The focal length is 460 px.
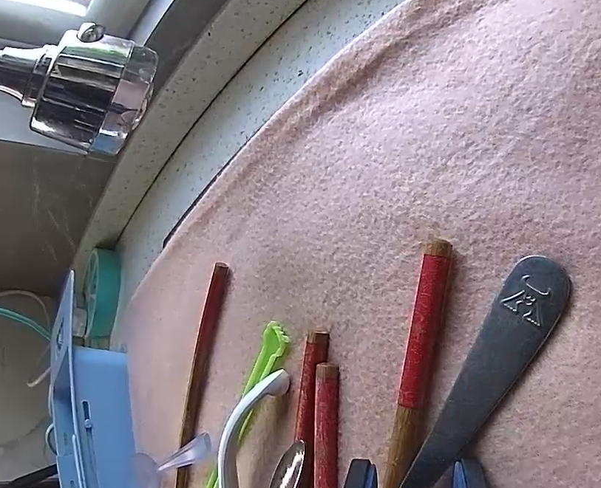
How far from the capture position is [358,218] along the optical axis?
0.155 meters

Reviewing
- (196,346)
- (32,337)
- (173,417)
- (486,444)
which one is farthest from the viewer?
(32,337)

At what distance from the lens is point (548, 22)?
0.364 feet

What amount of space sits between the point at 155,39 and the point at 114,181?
18.0 cm

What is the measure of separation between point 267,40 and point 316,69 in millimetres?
98

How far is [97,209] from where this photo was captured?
1.683ft

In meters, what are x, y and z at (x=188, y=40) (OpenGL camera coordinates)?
(-0.102, 0.174, -0.354)

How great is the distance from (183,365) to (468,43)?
0.216 metres

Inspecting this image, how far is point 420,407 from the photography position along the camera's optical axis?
0.117 metres

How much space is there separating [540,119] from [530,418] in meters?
0.079

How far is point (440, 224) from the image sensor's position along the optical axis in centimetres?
12.8

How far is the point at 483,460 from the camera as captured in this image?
0.100 meters

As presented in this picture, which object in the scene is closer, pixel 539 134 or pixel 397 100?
pixel 539 134

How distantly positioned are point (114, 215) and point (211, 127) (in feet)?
0.679

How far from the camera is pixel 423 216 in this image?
133 millimetres

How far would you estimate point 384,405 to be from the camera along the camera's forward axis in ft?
0.429

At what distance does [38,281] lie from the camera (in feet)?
2.134

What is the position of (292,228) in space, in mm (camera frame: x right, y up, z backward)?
(-3, 6, -187)

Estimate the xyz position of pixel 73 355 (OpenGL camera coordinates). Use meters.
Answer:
(-0.189, -0.076, -0.333)

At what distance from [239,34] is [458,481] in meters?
0.352

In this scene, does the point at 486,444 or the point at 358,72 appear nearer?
the point at 486,444

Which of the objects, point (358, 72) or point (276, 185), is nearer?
point (358, 72)

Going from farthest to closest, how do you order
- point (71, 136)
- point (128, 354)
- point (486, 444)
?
point (128, 354), point (71, 136), point (486, 444)
